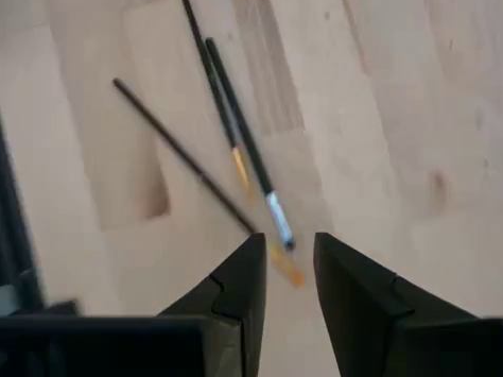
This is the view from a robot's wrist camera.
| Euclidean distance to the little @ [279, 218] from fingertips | 11 cm |
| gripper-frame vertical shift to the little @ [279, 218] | 4 cm down |
